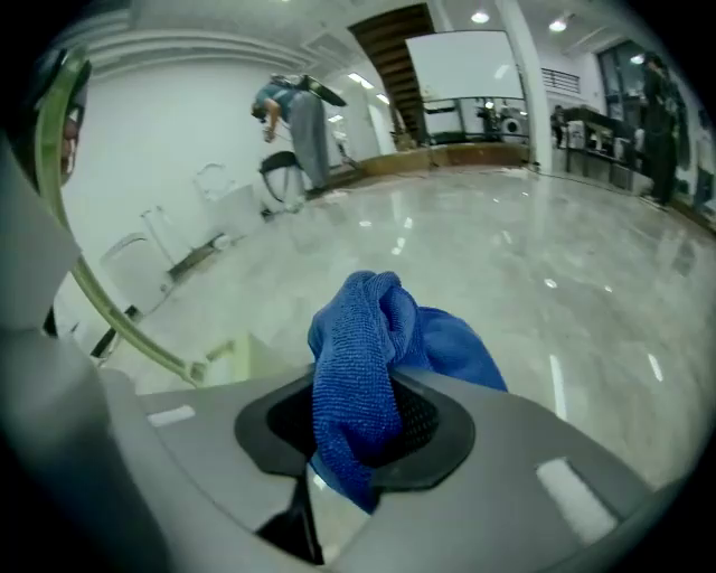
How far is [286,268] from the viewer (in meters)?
0.504

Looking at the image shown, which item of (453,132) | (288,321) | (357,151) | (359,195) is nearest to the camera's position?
(288,321)

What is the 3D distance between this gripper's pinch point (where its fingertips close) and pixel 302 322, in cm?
21.2

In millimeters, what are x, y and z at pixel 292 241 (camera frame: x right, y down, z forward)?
(-303, -170, 725)

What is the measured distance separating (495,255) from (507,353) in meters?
0.224

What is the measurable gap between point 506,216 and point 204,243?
2.430 meters

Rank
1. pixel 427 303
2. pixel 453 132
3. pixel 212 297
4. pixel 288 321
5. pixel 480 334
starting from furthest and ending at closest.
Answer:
pixel 453 132, pixel 212 297, pixel 288 321, pixel 427 303, pixel 480 334

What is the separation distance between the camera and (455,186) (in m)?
0.849

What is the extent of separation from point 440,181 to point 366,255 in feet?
3.413

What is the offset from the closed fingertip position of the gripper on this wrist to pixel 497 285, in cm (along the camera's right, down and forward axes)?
(23.7, -4.1, 12.9)

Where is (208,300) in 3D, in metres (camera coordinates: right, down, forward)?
(-0.556, 0.081, 0.498)

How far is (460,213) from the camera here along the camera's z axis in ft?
1.663

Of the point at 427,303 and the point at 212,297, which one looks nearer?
the point at 427,303

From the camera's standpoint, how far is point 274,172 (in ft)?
5.155

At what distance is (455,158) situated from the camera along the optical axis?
1852 millimetres

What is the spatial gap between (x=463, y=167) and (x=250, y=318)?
2.465 meters

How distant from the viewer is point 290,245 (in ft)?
2.224

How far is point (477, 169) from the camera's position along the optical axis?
1.374 metres

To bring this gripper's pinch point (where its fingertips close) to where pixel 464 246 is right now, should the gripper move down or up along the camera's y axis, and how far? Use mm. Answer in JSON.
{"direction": "up", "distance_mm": 126}

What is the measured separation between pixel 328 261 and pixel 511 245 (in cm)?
46.1

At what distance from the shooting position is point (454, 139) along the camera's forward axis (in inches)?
88.05

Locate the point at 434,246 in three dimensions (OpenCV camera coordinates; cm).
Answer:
(18.0, -7.6, 38.1)

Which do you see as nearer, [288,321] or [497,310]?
[497,310]

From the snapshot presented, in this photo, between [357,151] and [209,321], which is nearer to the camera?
[209,321]

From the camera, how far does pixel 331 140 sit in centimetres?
322.9

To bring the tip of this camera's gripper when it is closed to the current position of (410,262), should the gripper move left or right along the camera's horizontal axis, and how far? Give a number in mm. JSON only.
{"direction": "right", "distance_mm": 116}

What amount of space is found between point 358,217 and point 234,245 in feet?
3.590
